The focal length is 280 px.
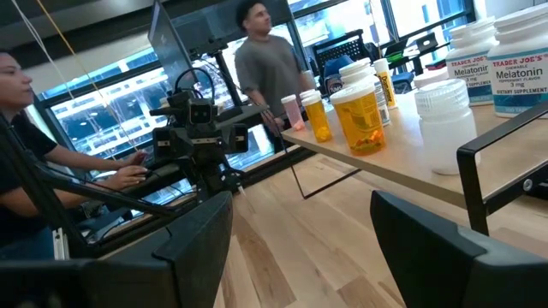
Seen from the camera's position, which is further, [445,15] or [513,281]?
[445,15]

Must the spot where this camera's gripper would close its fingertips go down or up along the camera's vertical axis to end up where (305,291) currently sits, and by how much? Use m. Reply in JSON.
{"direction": "down", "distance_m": 0.154}

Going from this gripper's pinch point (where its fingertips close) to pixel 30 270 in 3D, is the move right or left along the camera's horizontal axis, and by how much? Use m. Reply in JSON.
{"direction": "left", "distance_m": 0.042}

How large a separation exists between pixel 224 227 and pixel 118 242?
2.419ft

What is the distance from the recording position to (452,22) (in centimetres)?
450.2

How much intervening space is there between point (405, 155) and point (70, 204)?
0.763 metres

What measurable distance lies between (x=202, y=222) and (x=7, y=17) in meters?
4.376

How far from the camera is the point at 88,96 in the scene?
3.351 m

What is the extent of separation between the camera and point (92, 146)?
345.2 centimetres

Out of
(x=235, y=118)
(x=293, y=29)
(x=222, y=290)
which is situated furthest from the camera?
(x=293, y=29)

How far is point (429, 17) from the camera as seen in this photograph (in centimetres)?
443.0

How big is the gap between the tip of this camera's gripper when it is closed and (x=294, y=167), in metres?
0.668

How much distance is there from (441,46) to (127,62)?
3524 mm

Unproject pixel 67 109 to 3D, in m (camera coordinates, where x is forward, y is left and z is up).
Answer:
(3.308, 2.567, 0.538)

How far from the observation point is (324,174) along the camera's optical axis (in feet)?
2.163

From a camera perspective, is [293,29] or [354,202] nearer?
[354,202]

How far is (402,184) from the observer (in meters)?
0.225

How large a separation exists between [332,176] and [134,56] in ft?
11.907

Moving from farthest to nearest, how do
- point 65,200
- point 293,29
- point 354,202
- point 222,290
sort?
point 293,29 > point 65,200 > point 354,202 > point 222,290

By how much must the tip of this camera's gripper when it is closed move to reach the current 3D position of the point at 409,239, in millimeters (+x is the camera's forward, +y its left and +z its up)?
(-29, -27, -7)

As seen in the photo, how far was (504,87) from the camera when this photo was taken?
232mm

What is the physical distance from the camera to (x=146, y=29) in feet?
11.213

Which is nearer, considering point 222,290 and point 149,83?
point 222,290

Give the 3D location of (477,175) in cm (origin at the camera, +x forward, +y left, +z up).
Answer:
(15.9, -11.4, -1.3)

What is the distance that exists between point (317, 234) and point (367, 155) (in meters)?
0.207

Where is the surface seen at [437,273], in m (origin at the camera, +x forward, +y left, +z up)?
(0.068, -0.039, -0.030)

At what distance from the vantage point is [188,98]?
0.594 metres
